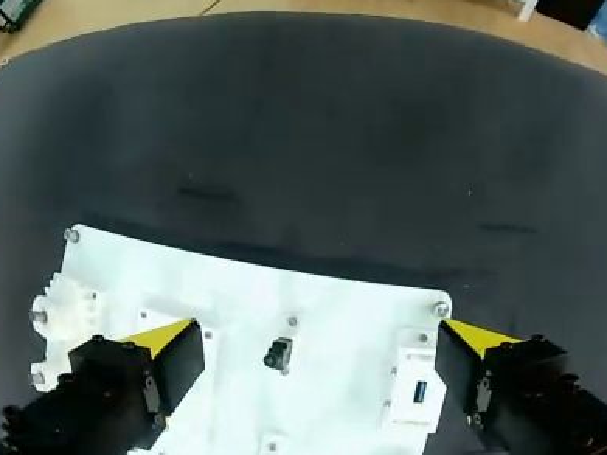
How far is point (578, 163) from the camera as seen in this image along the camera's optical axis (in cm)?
18.8

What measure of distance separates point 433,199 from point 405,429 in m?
0.14

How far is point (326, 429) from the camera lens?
0.17 m

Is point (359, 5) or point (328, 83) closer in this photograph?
point (328, 83)

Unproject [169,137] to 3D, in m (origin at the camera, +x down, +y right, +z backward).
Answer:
(-0.069, -0.106, -0.237)

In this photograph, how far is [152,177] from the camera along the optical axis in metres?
0.23

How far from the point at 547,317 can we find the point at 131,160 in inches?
13.05

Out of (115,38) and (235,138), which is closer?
(235,138)

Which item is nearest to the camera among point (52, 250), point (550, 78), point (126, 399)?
point (126, 399)

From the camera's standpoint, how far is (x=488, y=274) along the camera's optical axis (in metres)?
0.18

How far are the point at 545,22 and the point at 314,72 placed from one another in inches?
58.18

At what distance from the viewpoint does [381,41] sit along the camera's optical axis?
0.762 feet

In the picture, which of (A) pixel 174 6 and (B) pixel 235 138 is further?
(A) pixel 174 6

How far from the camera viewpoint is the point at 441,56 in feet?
0.73

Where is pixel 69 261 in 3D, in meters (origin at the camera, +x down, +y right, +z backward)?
(0.031, -0.198, -0.224)

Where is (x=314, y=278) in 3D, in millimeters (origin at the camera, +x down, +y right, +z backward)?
(31, 6, -195)

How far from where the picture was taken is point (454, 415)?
0.17 m

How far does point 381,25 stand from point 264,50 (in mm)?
102

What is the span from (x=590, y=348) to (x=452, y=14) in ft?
4.31

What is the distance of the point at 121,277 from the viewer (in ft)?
0.70

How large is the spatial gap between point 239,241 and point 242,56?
15.5 centimetres

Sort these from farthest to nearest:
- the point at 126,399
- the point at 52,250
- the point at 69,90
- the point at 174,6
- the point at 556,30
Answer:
the point at 174,6, the point at 556,30, the point at 69,90, the point at 52,250, the point at 126,399

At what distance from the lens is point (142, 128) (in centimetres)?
24.4
